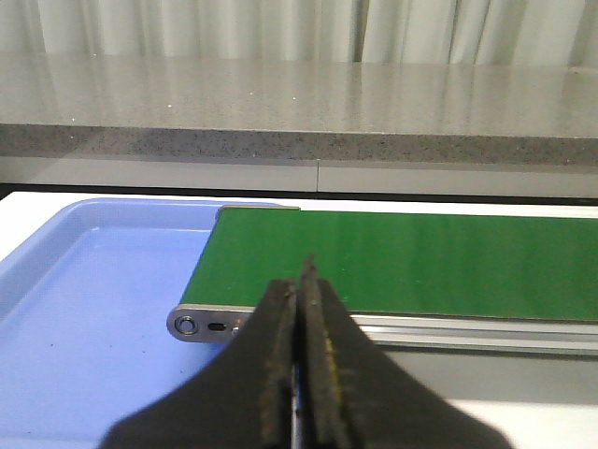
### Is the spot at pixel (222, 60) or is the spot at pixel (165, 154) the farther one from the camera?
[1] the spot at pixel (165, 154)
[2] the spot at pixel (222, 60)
2

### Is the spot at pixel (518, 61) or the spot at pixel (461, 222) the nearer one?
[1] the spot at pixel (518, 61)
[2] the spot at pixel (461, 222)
2

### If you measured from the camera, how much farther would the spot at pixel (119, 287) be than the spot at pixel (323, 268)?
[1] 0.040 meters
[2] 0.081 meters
2

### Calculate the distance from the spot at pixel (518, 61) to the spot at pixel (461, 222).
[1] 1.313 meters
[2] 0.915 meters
2

